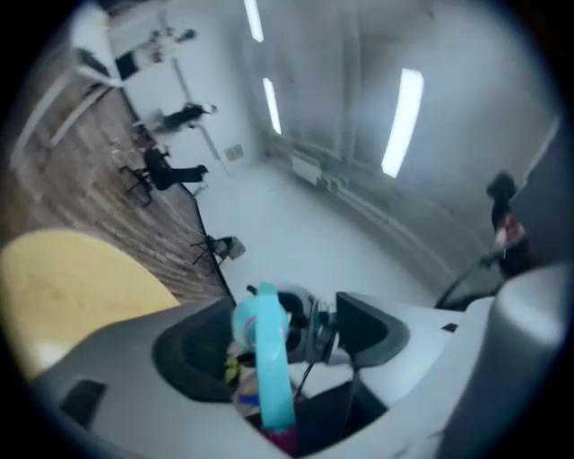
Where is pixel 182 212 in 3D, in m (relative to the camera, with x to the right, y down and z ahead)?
(-2.441, -0.325, 2.676)

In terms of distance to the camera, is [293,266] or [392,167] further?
[293,266]

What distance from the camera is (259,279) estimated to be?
2350 mm

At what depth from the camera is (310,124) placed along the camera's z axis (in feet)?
8.986

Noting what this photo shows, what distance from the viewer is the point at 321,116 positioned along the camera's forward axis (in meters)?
2.394

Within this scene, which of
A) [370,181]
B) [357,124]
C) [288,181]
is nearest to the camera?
[357,124]

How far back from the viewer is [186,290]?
140.5 cm

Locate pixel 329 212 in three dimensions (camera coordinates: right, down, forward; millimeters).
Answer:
(915, -328, 2897)

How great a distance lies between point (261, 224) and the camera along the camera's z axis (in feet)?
9.930

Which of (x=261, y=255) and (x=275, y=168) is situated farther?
(x=275, y=168)

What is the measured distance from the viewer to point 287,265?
240.3 cm

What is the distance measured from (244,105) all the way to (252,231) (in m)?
3.679

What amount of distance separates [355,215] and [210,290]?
308.0cm

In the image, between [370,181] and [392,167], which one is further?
[370,181]

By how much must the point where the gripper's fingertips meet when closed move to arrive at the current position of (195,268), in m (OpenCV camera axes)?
(-1.510, 0.628, 1.809)

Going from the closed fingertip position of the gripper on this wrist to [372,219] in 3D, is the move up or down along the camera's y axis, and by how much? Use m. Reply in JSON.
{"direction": "up", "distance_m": 0.191}

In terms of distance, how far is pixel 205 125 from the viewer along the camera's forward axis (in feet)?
9.453

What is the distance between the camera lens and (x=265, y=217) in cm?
311.5

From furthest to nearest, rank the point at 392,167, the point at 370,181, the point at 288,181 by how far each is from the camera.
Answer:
1. the point at 288,181
2. the point at 370,181
3. the point at 392,167

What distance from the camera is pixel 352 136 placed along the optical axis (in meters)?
2.107

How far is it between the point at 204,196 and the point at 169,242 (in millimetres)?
2939

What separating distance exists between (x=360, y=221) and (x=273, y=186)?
2.447m

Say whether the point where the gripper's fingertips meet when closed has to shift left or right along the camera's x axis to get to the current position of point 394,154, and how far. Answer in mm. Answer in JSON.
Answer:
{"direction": "right", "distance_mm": 1247}

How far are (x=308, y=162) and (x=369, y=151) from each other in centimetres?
132.4

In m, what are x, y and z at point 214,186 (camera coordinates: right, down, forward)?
(-2.555, -1.433, 4.305)

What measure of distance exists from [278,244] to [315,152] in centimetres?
210.2

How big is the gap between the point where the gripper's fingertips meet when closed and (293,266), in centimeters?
236.6
